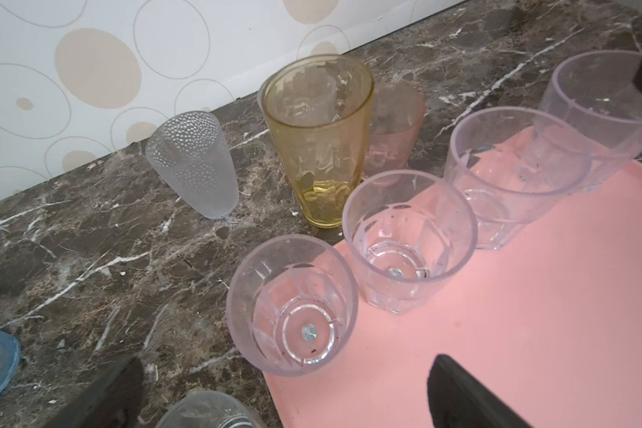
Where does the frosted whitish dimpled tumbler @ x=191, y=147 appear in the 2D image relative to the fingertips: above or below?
In the 2D image, the frosted whitish dimpled tumbler @ x=191, y=147 is above the fingertips.
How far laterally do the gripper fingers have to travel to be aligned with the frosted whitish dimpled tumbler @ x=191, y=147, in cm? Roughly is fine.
10 cm left, more or less.
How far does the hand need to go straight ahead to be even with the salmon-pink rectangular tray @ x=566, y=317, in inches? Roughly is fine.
Around 4 in to go.
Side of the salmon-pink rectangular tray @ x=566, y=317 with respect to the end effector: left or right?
Right, no doubt.
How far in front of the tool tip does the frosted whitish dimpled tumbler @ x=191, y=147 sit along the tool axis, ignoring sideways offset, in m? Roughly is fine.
0.25 m or so.
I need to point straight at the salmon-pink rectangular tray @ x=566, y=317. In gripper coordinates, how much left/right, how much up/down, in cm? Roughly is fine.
Move 22 cm right and 8 cm down.
